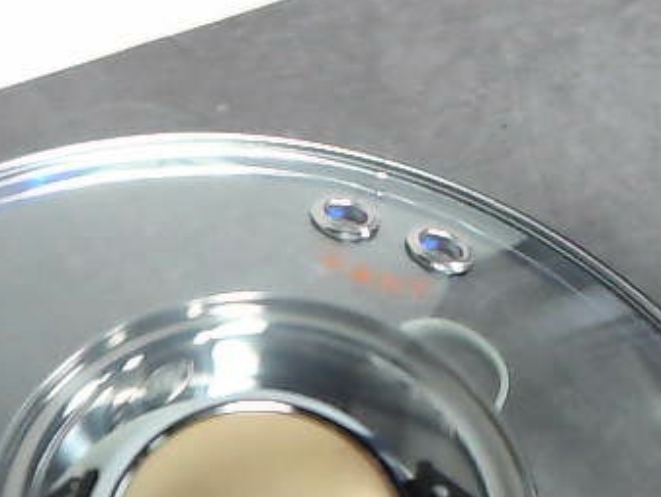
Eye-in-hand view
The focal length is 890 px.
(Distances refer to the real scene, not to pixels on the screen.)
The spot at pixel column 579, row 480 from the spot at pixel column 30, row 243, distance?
~443 millimetres
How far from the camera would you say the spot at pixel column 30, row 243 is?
~205 millimetres
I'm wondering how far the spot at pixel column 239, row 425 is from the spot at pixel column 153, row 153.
~125 millimetres
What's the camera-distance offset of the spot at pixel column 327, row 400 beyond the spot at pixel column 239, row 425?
~84 millimetres
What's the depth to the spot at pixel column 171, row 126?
~813 millimetres
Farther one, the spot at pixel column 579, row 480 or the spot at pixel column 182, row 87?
the spot at pixel column 182, row 87
